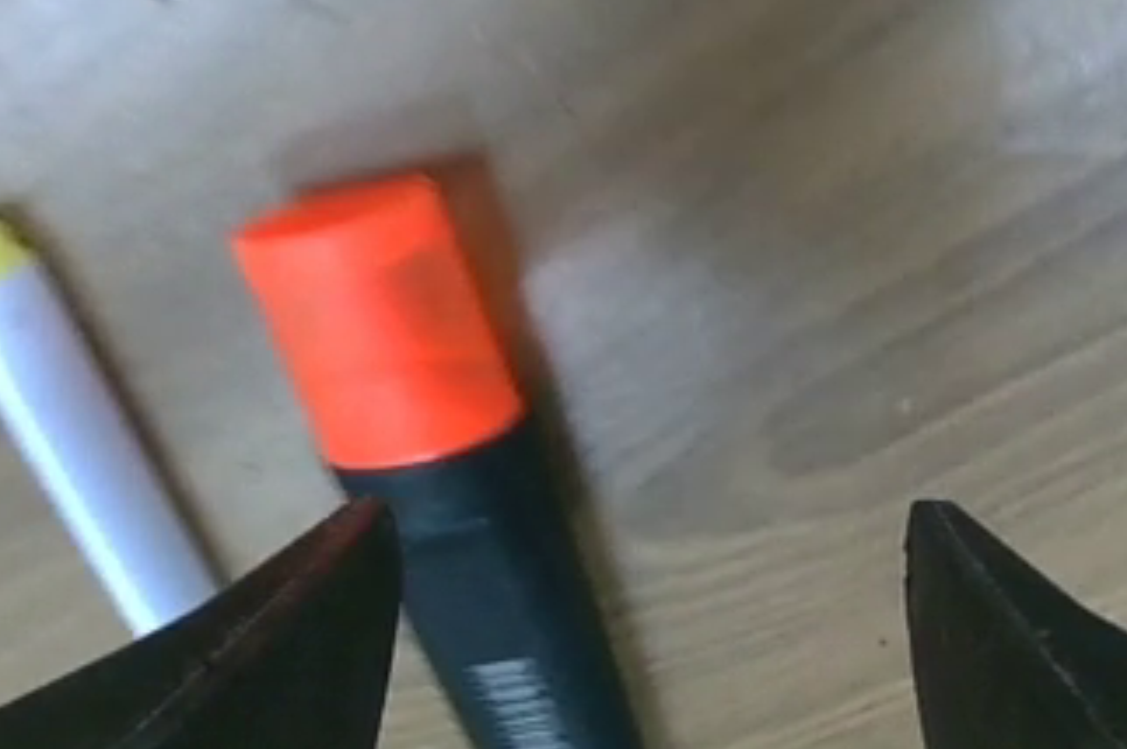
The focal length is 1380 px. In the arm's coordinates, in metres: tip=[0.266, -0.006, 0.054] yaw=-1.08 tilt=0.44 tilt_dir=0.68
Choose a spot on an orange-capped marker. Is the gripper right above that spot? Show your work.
Orange-capped marker: pixel (362, 278)
Where the gripper would land: (681, 380)
Offset right in the image ≈ -0.035 m
Offset up in the image ≈ 0.021 m
Image right, in the arm's axes = (cos(yaw), sin(yaw)) = (cos(-1.08), sin(-1.08)) = (0.471, -0.882)
Image up, in the arm's axes = (-sin(yaw), cos(yaw)) = (0.882, 0.471)
Move = offset right · image right + offset up · image up = -0.035 · (0.471, -0.882) + 0.021 · (0.882, 0.471) = (0.002, 0.041) m
Target = tip + move = (0.266, -0.006) + (0.002, 0.041) = (0.268, 0.035) m
Length of the move = √(0.002² + 0.041²) = 0.041 m
Lined up (within 0.02 m)? 0.041 ≥ 0.02, so no
